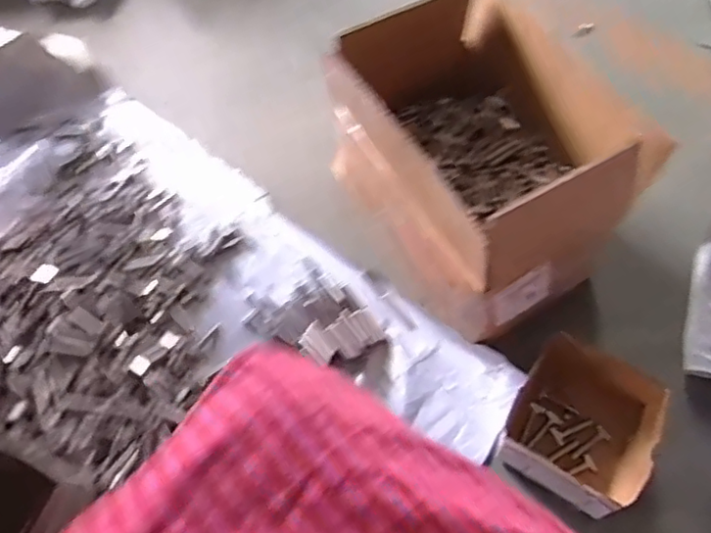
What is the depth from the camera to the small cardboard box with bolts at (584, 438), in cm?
69.5
